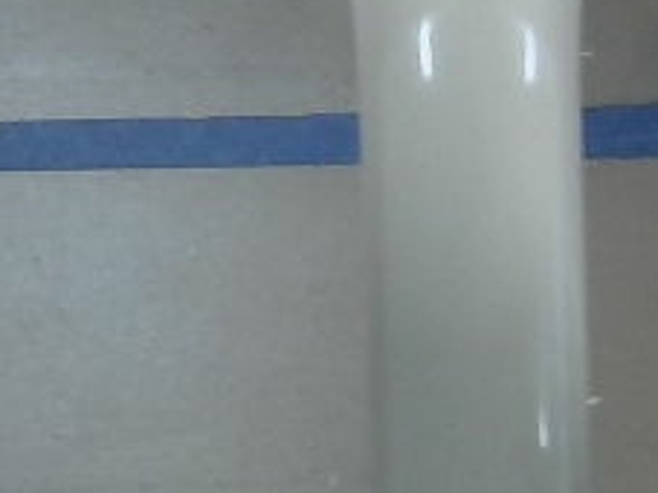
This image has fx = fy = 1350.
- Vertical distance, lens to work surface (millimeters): 231
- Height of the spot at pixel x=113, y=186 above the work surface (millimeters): 0
